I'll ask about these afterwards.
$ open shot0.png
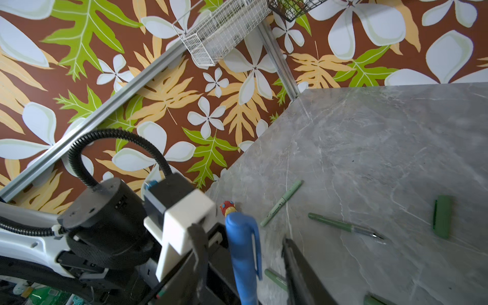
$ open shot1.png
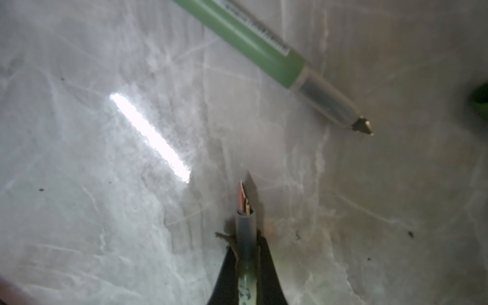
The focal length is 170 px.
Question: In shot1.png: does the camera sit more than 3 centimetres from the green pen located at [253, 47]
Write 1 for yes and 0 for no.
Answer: 1

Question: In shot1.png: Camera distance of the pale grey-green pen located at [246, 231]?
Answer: Approximately 8.4 centimetres.

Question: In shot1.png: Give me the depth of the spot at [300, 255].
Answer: Approximately 10.1 centimetres.

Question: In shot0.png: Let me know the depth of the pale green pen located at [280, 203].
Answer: Approximately 41.2 centimetres.

